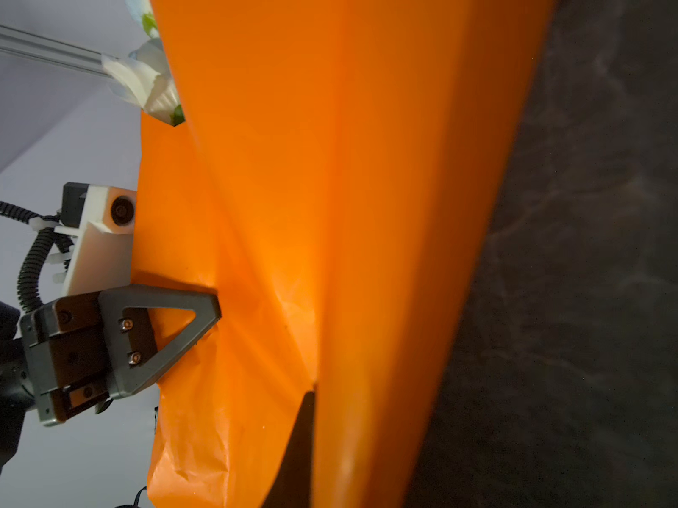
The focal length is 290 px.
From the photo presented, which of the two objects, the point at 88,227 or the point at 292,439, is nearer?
the point at 292,439

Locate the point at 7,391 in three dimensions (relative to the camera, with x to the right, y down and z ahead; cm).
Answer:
(-24.3, 9.4, 19.5)

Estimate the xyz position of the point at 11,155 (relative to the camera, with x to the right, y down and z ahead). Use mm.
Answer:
(-615, -172, 486)

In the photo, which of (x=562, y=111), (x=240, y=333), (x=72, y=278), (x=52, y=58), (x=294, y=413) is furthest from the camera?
(x=52, y=58)

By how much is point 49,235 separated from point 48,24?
0.54 m

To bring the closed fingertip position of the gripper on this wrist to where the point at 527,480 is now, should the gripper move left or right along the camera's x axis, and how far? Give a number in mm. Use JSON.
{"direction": "right", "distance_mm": 50}

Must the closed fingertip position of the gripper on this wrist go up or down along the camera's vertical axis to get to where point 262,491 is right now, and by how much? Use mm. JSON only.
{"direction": "down", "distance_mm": 59}

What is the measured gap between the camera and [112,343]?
0.568ft

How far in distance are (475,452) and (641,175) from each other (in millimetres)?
68

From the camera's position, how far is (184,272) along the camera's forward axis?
0.16 meters

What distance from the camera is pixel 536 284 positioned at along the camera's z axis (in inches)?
2.54

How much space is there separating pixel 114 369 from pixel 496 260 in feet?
0.71

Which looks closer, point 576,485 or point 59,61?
point 576,485

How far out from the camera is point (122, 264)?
0.662 feet

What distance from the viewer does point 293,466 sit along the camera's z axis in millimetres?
64

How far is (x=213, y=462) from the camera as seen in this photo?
15.8 cm

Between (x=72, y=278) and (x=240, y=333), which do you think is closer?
(x=240, y=333)

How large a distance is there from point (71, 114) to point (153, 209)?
60.7 cm

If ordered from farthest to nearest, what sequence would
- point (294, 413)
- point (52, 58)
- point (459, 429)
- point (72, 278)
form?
point (52, 58) > point (72, 278) > point (294, 413) > point (459, 429)

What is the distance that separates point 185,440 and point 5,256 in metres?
0.64

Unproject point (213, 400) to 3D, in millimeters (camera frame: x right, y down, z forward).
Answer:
(-69, 75, 154)

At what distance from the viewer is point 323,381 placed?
0.264ft

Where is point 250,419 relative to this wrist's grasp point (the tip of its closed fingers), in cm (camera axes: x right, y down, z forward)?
(-3.6, 2.9, 4.5)

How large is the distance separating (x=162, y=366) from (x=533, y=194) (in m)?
0.19

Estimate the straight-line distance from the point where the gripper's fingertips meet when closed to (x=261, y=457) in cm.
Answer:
6.4

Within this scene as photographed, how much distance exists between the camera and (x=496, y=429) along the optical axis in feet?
0.24

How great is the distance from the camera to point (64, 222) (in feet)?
0.61
